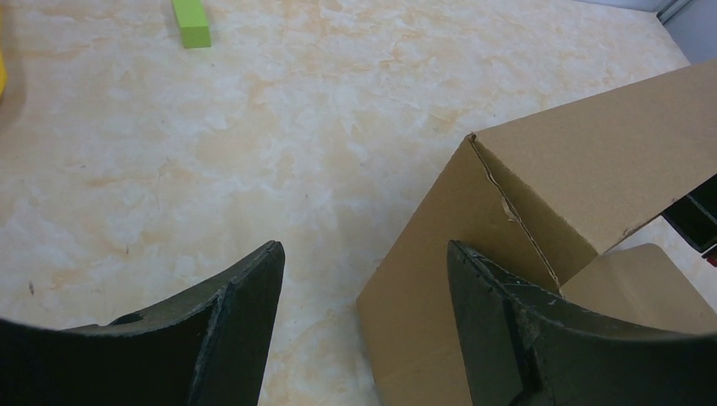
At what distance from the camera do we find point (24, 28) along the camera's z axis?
307 millimetres

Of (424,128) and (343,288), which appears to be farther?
(424,128)

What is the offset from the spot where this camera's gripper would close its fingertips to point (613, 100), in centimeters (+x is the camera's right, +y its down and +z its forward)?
(11.6, -6.7, 1.9)

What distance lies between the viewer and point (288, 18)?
401mm

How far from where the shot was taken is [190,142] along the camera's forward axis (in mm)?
306

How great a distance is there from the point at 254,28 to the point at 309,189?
0.638 ft

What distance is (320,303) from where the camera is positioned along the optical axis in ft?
0.917

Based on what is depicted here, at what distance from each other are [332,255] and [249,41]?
0.239 m

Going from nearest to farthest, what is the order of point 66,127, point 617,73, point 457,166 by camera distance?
point 457,166
point 66,127
point 617,73

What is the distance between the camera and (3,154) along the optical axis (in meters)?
0.261

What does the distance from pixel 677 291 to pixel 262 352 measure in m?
0.446

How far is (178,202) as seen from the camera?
0.282 metres

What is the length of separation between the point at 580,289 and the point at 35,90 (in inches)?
19.75

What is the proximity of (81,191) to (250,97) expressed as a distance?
156 millimetres

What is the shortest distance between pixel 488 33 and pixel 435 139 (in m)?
0.220

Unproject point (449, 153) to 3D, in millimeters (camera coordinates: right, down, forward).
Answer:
(89, -52, 382)

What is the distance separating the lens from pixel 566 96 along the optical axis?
0.485 meters

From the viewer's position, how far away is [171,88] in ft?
1.056

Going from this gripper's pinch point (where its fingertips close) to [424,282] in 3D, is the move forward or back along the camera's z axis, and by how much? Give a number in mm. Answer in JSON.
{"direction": "forward", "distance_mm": 36}

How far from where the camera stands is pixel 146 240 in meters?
0.264

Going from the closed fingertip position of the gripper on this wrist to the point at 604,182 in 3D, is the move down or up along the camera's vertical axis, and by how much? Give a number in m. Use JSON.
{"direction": "up", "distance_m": 0.027}

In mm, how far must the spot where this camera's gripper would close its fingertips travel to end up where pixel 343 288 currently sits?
150

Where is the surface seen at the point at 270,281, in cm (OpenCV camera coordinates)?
(-3.3, 2.7, 12.8)

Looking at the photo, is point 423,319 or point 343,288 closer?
point 423,319

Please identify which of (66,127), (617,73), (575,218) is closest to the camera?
(575,218)

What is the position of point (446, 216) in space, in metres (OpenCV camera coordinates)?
(0.036, 0.006, 0.158)

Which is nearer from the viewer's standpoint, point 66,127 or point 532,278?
point 532,278
